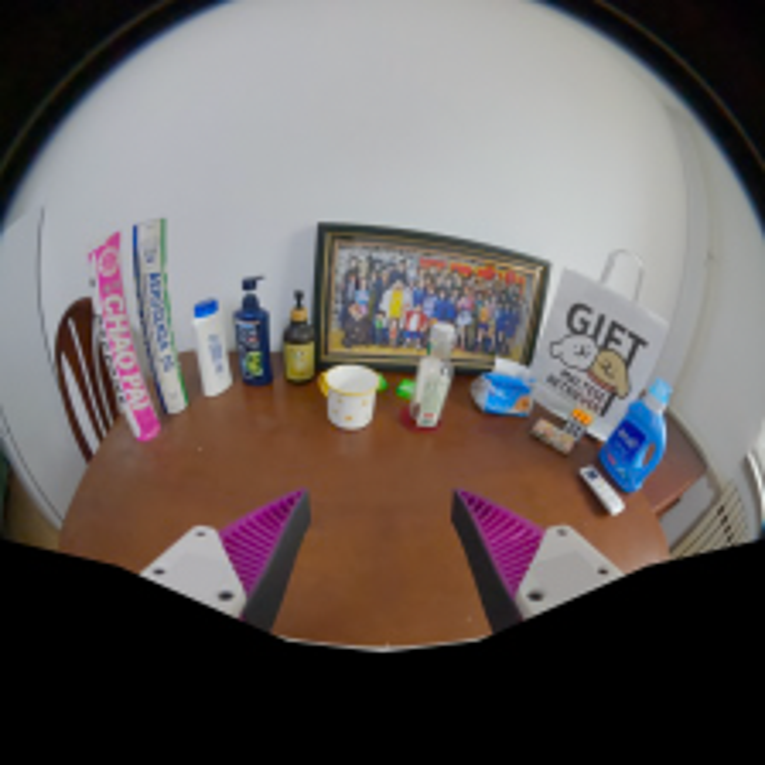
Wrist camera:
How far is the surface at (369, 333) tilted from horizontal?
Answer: 81°
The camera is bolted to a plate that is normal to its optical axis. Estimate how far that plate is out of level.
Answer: 57°
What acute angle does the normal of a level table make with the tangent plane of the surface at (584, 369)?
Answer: 3°
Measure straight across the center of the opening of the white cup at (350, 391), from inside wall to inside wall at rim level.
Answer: 8.7 centimeters
